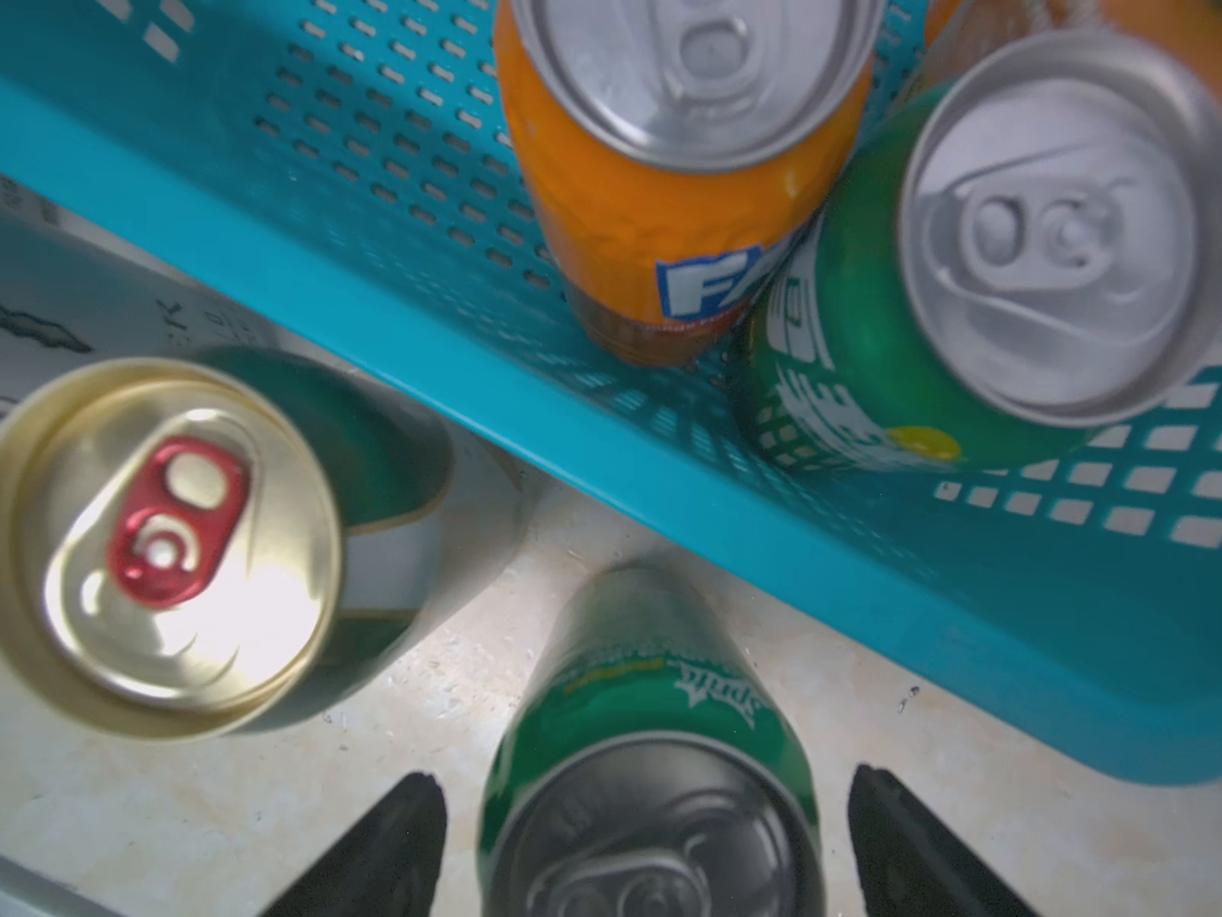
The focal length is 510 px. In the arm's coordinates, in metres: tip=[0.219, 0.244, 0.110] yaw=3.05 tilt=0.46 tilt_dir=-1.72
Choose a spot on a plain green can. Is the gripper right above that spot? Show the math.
Plain green can: pixel (657, 795)
Where the gripper would land: (652, 778)
Offset right in the image ≈ 0.001 m
Offset up in the image ≈ 0.004 m
Image right, in the arm's axes = (cos(yaw), sin(yaw)) = (cos(3.05), sin(3.05)) = (-0.996, 0.091)
Image up, in the arm's axes = (-sin(yaw), cos(yaw)) = (-0.091, -0.996)
Move = offset right × image right + offset up × image up = 0.001 × (-0.996, 0.091) + 0.004 × (-0.091, -0.996) = (-0.001, -0.004) m
Target = tip + move = (0.219, 0.244) + (-0.001, -0.004) = (0.218, 0.240) m
Distance to move = √((-0.001)² + (-0.004)²) = 0.004 m
Lined up (within 0.02 m)? 0.004 < 0.02, so yes
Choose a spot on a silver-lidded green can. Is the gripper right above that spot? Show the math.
Silver-lidded green can: pixel (919, 317)
Where the gripper would land: (652, 778)
Offset right in the image ≈ 0.038 m
Offset up in the image ≈ 0.075 m
Image right, in the arm's axes = (cos(yaw), sin(yaw)) = (cos(3.05), sin(3.05)) = (-0.996, 0.091)
Image up, in the arm's axes = (-sin(yaw), cos(yaw)) = (-0.091, -0.996)
Move = offset right × image right + offset up × image up = 0.038 × (-0.996, 0.091) + 0.075 × (-0.091, -0.996) = (-0.045, -0.071) m
Target = tip + move = (0.219, 0.244) + (-0.045, -0.071) = (0.174, 0.173) m
Distance to move = √((-0.045)² + (-0.071)²) = 0.084 m
Lined up (within 0.02 m)? 0.084 ≥ 0.02, so no
